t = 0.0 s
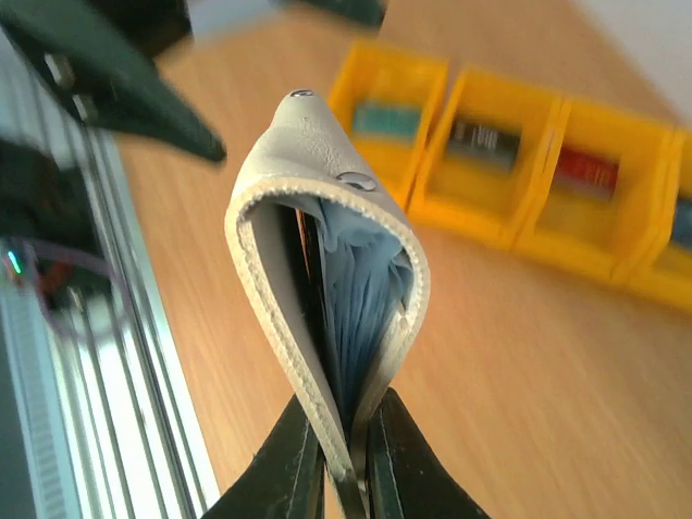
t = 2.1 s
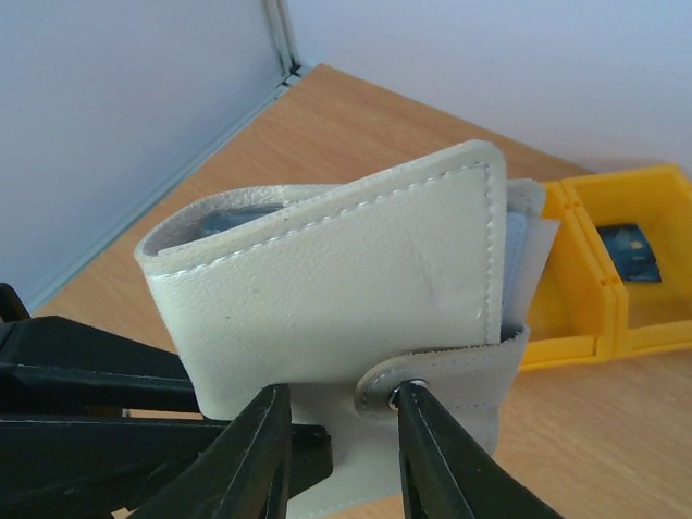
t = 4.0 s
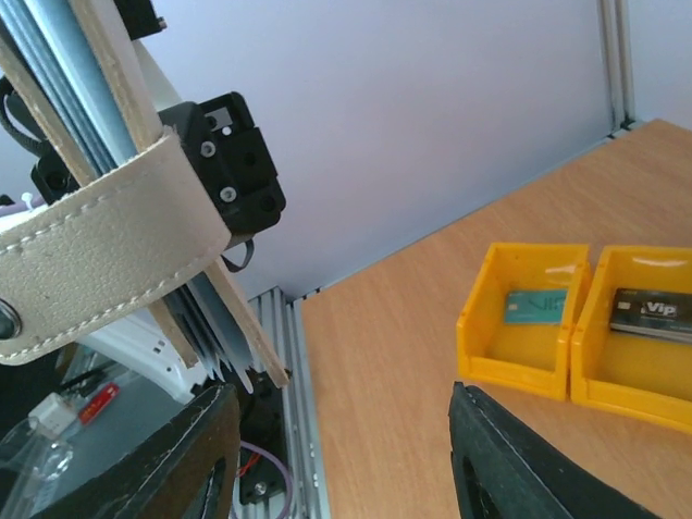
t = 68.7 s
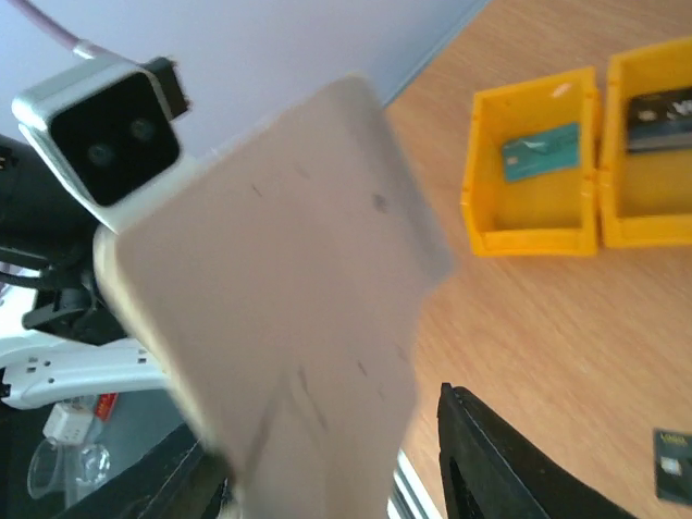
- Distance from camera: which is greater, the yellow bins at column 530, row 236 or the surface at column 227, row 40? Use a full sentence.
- Ranking the yellow bins at column 530, row 236 and the surface at column 227, row 40 by depth, the farther comes out as the surface at column 227, row 40.
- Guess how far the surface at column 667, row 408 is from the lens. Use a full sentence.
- The distance between the camera and the surface at column 667, row 408 comes out to 358 mm.
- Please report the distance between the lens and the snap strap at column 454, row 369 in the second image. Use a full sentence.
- Along the camera's viewing axis, the snap strap at column 454, row 369 in the second image is 95 mm out.
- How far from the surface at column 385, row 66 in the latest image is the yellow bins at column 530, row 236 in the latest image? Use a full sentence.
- The straight-line distance between the yellow bins at column 530, row 236 in the latest image and the surface at column 385, row 66 in the latest image is 409 mm.
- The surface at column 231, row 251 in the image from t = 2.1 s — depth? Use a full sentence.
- The picture puts the surface at column 231, row 251 in the image from t = 2.1 s at a depth of 76 mm.
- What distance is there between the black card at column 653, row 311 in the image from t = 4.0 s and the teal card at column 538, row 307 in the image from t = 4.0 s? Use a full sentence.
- In the real scene, the black card at column 653, row 311 in the image from t = 4.0 s and the teal card at column 538, row 307 in the image from t = 4.0 s are separated by 125 mm, point to point.
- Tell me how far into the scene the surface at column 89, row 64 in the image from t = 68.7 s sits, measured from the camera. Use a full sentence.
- Looking through the camera, the surface at column 89, row 64 in the image from t = 68.7 s is about 149 mm away.
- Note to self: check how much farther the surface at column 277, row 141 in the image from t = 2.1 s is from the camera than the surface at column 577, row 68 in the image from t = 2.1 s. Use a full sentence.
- Compared with the surface at column 577, row 68 in the image from t = 2.1 s, the surface at column 277, row 141 in the image from t = 2.1 s is farther from the lens by 174 mm.
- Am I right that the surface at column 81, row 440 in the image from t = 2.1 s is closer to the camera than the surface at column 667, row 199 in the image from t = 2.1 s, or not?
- yes
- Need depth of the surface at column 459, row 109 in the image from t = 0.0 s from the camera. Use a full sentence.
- The surface at column 459, row 109 in the image from t = 0.0 s has a depth from the camera of 541 mm.
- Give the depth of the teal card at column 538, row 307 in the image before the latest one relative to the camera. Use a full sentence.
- The camera is separated from the teal card at column 538, row 307 in the image before the latest one by 560 mm.
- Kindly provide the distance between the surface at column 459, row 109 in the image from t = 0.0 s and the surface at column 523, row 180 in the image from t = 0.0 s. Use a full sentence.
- The estimated distance from the surface at column 523, row 180 in the image from t = 0.0 s to the surface at column 459, row 109 in the image from t = 0.0 s is 134 mm.
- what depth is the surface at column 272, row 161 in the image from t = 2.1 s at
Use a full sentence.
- The surface at column 272, row 161 in the image from t = 2.1 s appears at a camera distance of 617 mm.
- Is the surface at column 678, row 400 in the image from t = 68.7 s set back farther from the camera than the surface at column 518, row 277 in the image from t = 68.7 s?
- no
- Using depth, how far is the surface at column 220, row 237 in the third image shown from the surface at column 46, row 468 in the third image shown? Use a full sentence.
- Taking depth into account, the surface at column 220, row 237 in the third image shown and the surface at column 46, row 468 in the third image shown are 935 mm apart.
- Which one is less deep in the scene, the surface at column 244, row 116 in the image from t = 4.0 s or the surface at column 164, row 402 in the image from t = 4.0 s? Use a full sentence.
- Of the surface at column 164, row 402 in the image from t = 4.0 s and the surface at column 244, row 116 in the image from t = 4.0 s, the one nearer the lens is the surface at column 244, row 116 in the image from t = 4.0 s.
